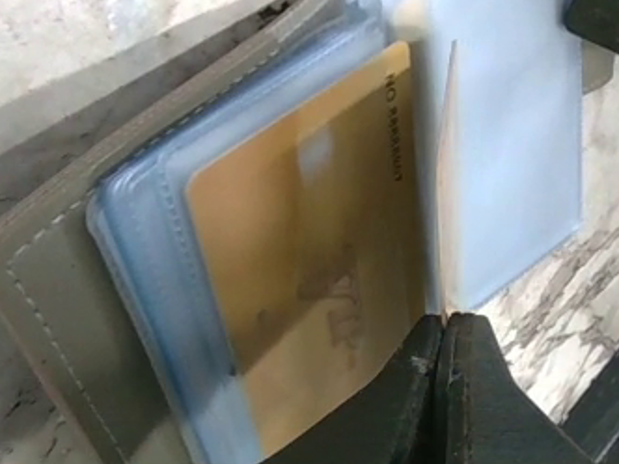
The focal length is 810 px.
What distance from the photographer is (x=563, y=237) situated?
0.223 metres

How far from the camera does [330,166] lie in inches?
6.02

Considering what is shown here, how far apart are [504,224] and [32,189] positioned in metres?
0.116

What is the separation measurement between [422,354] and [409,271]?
0.067 m

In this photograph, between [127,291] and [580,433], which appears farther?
[580,433]

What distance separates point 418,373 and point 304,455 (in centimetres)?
2.9

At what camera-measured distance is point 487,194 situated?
195 millimetres

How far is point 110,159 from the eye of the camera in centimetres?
12.7

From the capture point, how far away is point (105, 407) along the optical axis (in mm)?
140

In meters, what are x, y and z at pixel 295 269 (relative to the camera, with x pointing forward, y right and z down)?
(0.155, -0.002, 0.007)

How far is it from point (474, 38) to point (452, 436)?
109 millimetres

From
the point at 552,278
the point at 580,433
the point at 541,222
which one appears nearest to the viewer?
the point at 541,222

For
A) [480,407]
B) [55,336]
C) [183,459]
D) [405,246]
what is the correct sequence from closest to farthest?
[480,407], [55,336], [183,459], [405,246]

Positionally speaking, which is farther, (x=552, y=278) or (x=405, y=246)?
(x=552, y=278)

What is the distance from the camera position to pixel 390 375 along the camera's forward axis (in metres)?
0.109

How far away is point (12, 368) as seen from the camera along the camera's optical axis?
0.453ft

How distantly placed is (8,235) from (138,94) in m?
0.029

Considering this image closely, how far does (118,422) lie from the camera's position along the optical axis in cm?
14.3

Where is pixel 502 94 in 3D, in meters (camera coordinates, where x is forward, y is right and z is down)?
(0.185, 0.045, -0.032)

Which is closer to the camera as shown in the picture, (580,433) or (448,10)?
(448,10)

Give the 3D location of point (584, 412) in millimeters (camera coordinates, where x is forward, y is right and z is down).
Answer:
(356, 126, 84)

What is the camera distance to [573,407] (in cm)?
34.3
